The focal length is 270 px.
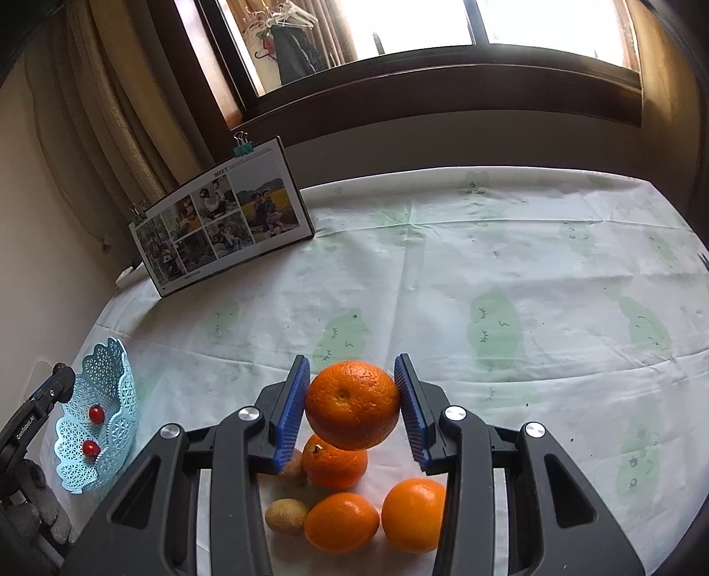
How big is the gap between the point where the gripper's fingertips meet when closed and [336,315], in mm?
117

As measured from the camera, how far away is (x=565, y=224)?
9.02 inches

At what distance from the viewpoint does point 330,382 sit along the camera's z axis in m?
0.102

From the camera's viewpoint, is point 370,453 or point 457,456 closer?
point 457,456

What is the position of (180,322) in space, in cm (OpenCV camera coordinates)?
(-23.4, 4.0, 31.7)

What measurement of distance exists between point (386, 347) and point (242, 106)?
861 mm

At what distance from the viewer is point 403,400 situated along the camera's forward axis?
0.098m

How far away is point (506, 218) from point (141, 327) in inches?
21.57

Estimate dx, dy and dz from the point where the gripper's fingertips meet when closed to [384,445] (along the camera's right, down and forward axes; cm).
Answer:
(1.9, 6.0, 2.3)

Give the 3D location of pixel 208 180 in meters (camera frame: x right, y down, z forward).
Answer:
(-0.197, -0.153, 0.313)

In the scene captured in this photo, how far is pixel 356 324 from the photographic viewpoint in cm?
22.9

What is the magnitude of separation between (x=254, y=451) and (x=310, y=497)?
0.113 metres

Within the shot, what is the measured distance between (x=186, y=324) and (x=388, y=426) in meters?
0.311

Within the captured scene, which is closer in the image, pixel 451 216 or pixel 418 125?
pixel 451 216

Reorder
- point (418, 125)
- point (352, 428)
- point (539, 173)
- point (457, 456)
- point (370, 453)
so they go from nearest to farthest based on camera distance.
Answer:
point (457, 456)
point (352, 428)
point (370, 453)
point (539, 173)
point (418, 125)

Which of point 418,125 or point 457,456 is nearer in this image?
point 457,456

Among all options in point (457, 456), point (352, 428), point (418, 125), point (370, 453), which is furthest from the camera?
point (418, 125)

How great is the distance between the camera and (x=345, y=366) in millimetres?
107

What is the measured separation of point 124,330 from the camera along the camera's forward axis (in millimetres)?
362

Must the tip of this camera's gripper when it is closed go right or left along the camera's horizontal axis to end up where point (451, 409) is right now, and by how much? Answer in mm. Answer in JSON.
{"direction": "right", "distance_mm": 30}

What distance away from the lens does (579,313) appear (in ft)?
0.533

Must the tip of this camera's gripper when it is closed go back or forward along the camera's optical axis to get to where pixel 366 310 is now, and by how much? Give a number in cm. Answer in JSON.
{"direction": "forward", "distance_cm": 10.7}

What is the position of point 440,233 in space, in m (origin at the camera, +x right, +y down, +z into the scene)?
(0.094, -0.063, 0.278)

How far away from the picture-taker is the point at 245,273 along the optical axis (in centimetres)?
34.4

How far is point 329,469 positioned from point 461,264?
0.203 m

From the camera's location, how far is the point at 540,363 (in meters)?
0.152

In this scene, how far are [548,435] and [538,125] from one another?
683 mm
